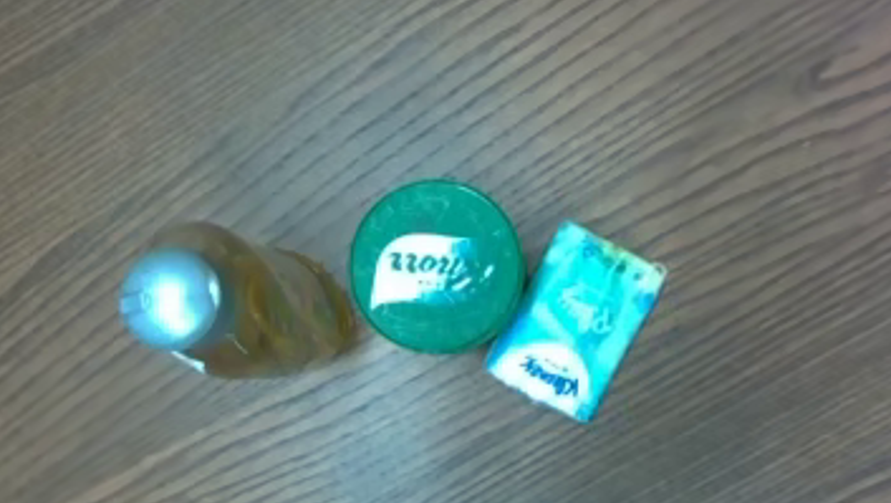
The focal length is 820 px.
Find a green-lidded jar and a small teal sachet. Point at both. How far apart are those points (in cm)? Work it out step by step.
Green-lidded jar: at (435, 269), depth ≈ 29.7 cm
Small teal sachet: at (576, 322), depth ≈ 34.6 cm
Offset in the image plane ≈ 6.8 cm
Depth offset = 34.6 - 29.7 = 4.9 cm
Straight-line distance = sqrt(offset in the image plane^2 + depth offset^2) = sqrt(6.8^2 + 4.9^2) = 8.4 cm
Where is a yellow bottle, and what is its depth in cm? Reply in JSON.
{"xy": [220, 312], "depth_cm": 23.8}
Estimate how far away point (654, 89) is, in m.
0.369
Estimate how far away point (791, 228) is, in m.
0.358
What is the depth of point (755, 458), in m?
0.359
